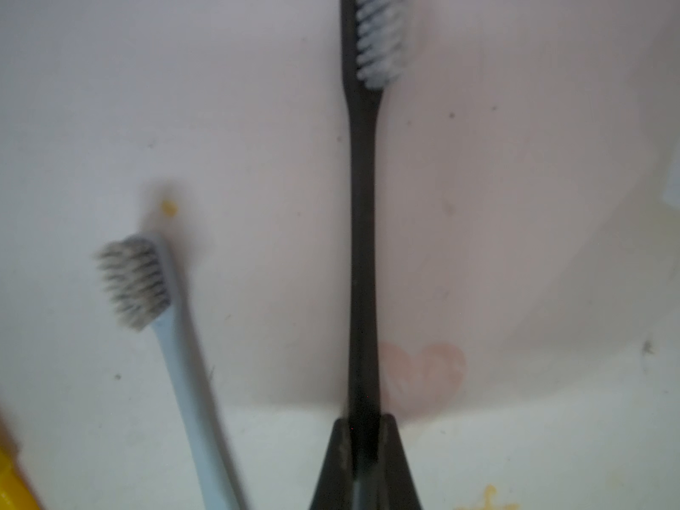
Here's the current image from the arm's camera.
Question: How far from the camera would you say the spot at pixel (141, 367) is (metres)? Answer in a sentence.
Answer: From where the picture was taken, the spot at pixel (141, 367) is about 0.095 metres away.

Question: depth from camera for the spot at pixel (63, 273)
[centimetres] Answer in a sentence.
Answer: The spot at pixel (63, 273) lies at roughly 8.8 centimetres from the camera.

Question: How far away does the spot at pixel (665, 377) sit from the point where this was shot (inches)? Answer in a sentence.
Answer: The estimated depth of the spot at pixel (665, 377) from the camera is 3.6 inches.

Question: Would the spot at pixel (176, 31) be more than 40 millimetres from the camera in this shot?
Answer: yep

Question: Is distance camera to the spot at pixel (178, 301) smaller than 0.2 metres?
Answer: yep

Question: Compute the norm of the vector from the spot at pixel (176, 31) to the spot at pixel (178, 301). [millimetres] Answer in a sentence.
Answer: The segment joining the spot at pixel (176, 31) and the spot at pixel (178, 301) has a length of 65 millimetres.

